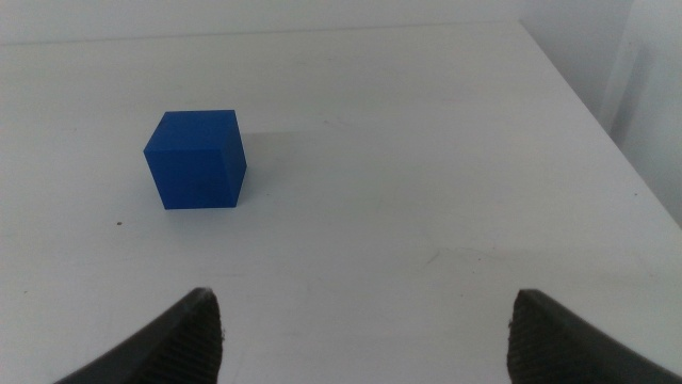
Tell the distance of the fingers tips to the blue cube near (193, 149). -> Close to 22.8 cm.
